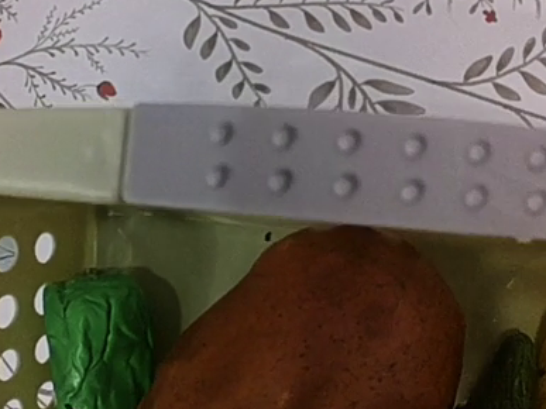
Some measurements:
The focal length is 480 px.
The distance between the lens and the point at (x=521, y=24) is 12 centimetres.
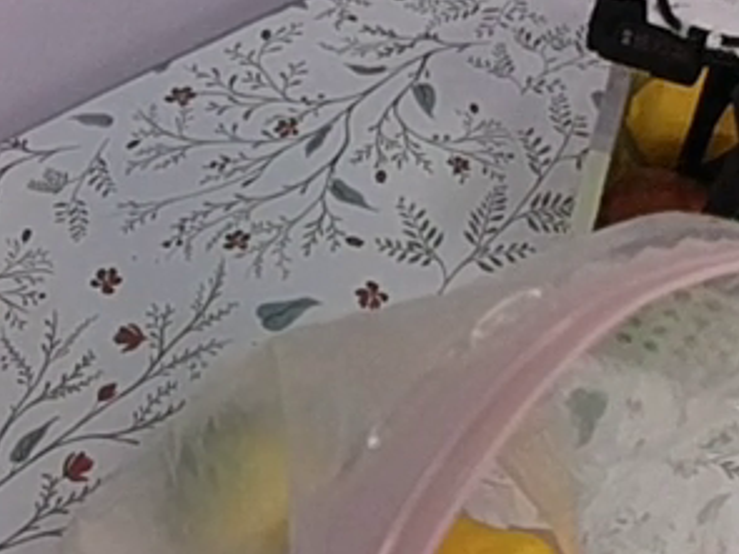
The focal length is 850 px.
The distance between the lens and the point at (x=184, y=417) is 39 centimetres.
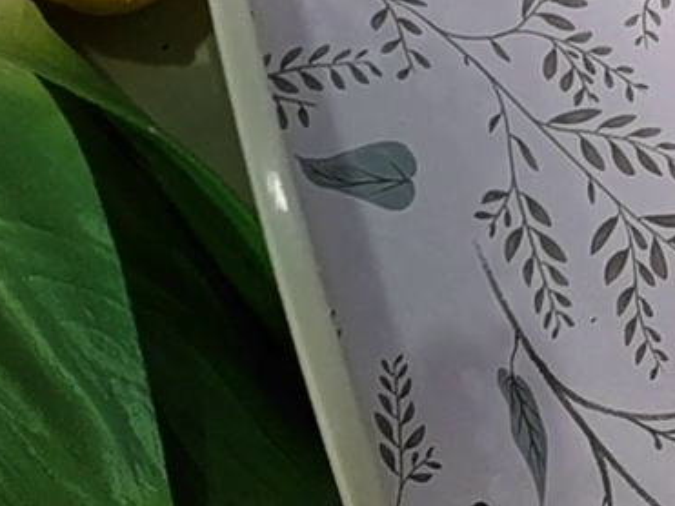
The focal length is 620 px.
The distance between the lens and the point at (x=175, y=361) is 10 centimetres.
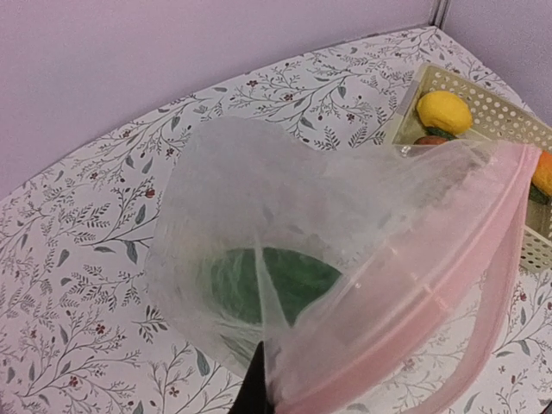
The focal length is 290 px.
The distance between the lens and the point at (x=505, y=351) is 25 centimetres.
